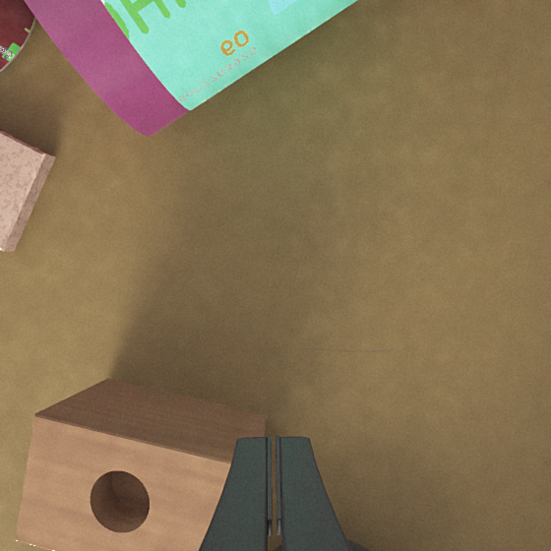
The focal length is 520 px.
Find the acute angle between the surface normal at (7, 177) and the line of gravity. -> Approximately 0 deg.
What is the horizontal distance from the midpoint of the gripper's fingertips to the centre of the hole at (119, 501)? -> Approximately 2.3 inches.
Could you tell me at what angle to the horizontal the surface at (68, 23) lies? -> Approximately 29 deg.
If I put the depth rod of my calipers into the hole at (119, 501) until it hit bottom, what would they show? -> Approximately 0.5 inches.
